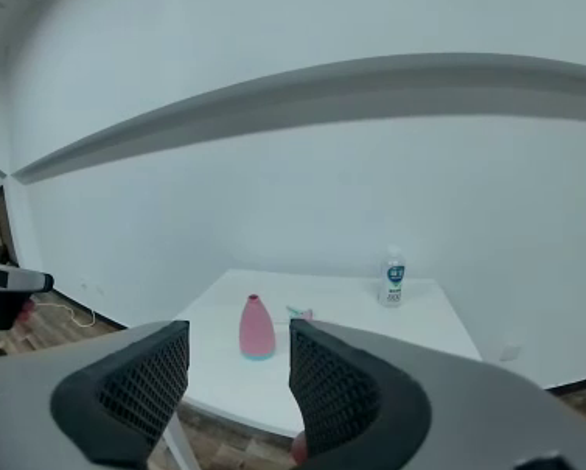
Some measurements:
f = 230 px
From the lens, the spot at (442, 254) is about 849 millimetres away.
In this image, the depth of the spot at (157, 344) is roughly 82 millimetres.
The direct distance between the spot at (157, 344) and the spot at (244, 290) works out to 791 millimetres.
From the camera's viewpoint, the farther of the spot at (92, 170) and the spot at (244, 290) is the spot at (92, 170).
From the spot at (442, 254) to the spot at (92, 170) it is 1965 millimetres.
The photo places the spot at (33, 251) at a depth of 1811 millimetres.
